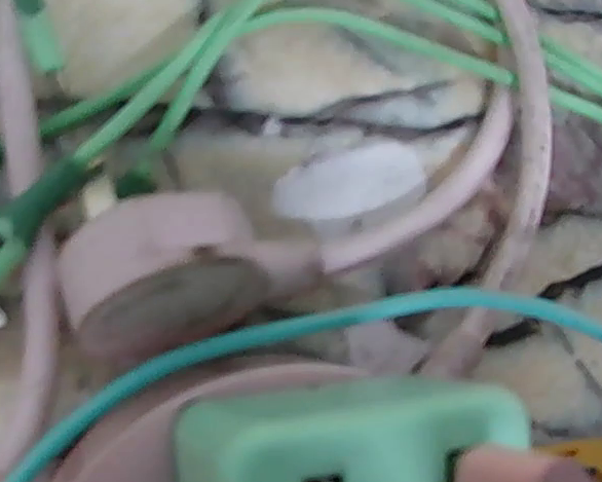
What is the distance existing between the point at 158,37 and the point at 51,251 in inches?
2.07

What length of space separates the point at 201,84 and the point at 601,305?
118mm

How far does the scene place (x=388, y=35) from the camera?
15.3cm

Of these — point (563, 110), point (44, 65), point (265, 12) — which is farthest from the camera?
point (563, 110)

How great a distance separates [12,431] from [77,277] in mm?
44

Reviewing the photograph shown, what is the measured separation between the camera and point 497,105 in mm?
166

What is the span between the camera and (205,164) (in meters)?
0.146

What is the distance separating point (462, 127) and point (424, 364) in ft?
0.188

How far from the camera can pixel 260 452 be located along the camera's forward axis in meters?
0.067

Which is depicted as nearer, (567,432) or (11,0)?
(11,0)

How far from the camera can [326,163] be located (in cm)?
15.4

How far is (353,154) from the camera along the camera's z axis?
15.6 cm

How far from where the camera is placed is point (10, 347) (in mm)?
133

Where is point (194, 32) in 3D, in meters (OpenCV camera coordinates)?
(-0.023, -0.047, 0.148)

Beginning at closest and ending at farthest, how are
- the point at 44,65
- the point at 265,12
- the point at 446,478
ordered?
the point at 446,478
the point at 44,65
the point at 265,12

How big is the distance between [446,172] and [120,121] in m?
0.076

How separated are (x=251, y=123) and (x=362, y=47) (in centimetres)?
3.4

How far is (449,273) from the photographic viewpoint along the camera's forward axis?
0.525 ft

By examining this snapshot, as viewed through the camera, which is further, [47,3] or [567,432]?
[567,432]

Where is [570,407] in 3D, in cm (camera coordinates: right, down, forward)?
(7.4, 4.2, 16.8)

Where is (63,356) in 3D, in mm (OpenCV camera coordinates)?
(-49, 24, 136)

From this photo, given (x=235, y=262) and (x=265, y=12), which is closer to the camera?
(x=235, y=262)

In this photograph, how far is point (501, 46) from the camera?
0.169 metres
